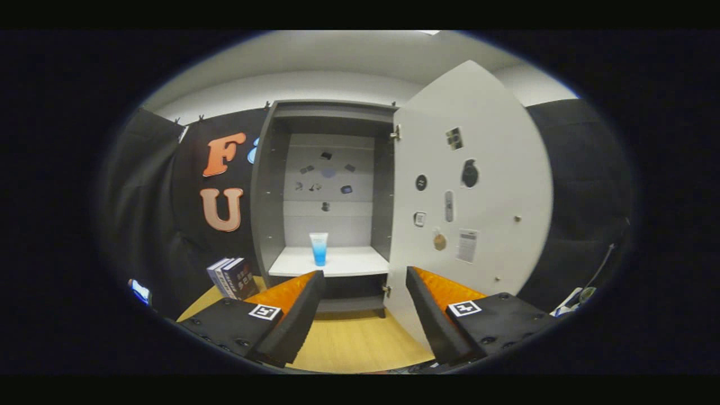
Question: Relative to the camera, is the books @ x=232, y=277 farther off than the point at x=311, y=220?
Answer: No.

